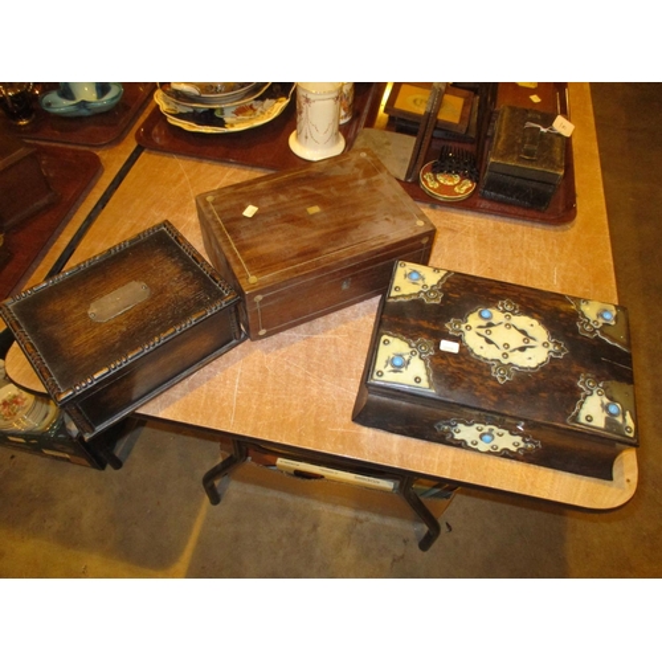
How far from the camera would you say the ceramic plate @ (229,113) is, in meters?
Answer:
1.20m
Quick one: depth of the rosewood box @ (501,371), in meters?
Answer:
0.90m
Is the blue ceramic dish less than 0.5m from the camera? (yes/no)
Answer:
no
